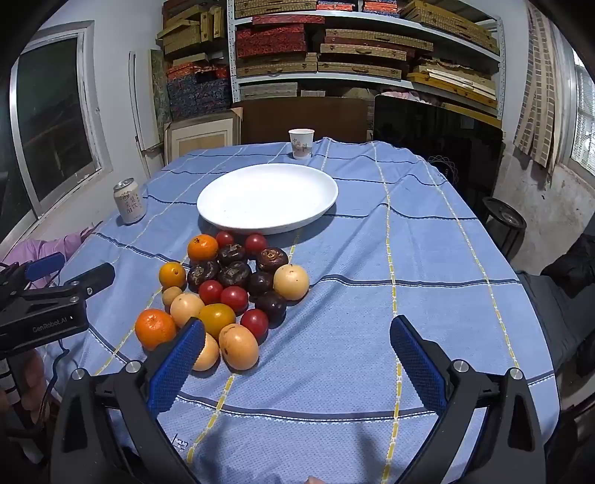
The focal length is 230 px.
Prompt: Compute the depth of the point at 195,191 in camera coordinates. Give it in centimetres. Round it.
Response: 49 cm

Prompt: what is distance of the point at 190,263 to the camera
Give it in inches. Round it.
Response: 12 in

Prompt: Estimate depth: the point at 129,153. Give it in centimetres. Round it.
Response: 115 cm

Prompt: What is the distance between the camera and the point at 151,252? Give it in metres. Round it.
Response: 0.33 m

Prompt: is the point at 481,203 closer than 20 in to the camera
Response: no

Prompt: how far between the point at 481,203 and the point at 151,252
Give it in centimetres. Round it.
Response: 189 cm

